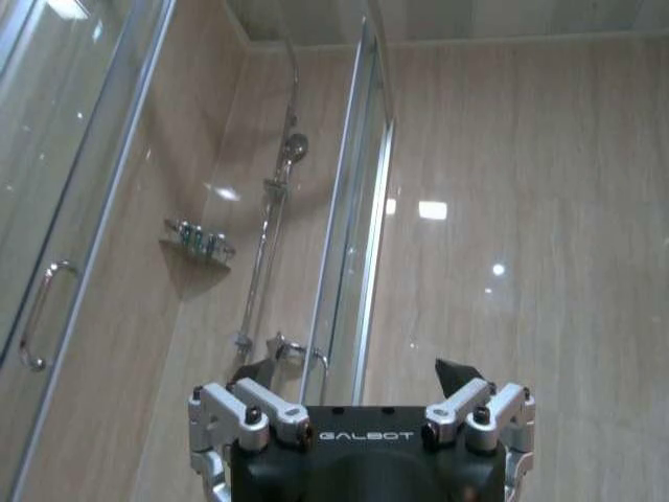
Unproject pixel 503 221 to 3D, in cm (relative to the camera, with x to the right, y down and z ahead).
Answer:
(65.1, -10.2, 134.5)

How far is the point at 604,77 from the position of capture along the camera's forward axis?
141.1 cm

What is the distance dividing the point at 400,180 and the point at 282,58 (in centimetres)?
87.9

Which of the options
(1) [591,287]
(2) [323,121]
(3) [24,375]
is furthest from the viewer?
(2) [323,121]

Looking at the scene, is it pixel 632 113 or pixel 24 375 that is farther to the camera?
pixel 632 113

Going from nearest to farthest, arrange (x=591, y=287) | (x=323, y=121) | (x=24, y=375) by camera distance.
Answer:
1. (x=24, y=375)
2. (x=591, y=287)
3. (x=323, y=121)

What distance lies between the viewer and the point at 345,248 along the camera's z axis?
102.5 cm

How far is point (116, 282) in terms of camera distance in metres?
1.23

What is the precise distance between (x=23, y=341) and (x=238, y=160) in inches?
47.64

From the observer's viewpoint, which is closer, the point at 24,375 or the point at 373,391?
the point at 24,375

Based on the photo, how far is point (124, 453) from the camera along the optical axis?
4.297 ft

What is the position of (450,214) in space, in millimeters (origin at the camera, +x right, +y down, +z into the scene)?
(457, -125, 1400)

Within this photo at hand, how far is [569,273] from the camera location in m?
1.24

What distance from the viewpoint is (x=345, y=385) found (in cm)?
119.3

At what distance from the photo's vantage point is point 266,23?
1.69 metres

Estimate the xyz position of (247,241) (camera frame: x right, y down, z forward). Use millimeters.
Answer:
(-426, -50, 1570)

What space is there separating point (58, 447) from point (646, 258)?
203.8 cm

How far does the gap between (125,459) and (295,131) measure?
50.61 inches

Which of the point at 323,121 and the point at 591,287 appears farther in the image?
the point at 323,121

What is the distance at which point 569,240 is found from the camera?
1.27 m

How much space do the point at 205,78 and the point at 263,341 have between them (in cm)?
97.6

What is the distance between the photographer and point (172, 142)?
4.747ft

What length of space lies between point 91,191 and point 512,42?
1.69 metres
